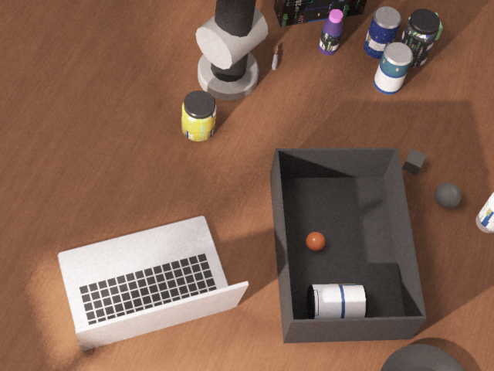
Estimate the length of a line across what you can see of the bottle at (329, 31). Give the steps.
True span: about 4.5 cm
Endpoints: (322, 29), (340, 34)
Span in the image = sqrt((340 - 322)^2 + (34 - 29)^2) = 19 px
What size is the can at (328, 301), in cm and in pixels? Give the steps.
True span: about 11.9 cm
Endpoints: (306, 302), (366, 300)
Span in the image = sqrt((366 - 306)^2 + (302 - 300)^2) = 60 px
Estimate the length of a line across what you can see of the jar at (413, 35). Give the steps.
True span: about 7.3 cm
Endpoints: (403, 31), (432, 44)
Span in the image = sqrt((432 - 403)^2 + (44 - 31)^2) = 32 px
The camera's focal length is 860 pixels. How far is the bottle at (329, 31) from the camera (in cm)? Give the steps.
Distance from the camera = focal length * true span / span in the image = 860 * 4.5 / 19 = 203.7 cm
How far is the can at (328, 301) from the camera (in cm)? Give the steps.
Distance from the camera = focal length * true span / span in the image = 860 * 11.9 / 60 = 170.6 cm
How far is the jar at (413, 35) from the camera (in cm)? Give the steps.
Distance from the camera = focal length * true span / span in the image = 860 * 7.3 / 32 = 196.2 cm
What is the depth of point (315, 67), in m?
2.054
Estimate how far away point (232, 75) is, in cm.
194.9
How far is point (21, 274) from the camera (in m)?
1.740
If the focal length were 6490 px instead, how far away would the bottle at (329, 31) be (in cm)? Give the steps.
Distance from the camera = focal length * true span / span in the image = 6490 * 4.5 / 19 = 1537.1 cm
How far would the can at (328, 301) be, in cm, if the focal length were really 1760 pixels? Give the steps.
Distance from the camera = focal length * true span / span in the image = 1760 * 11.9 / 60 = 349.1 cm
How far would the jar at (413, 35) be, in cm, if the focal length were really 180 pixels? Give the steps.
Distance from the camera = focal length * true span / span in the image = 180 * 7.3 / 32 = 41.1 cm
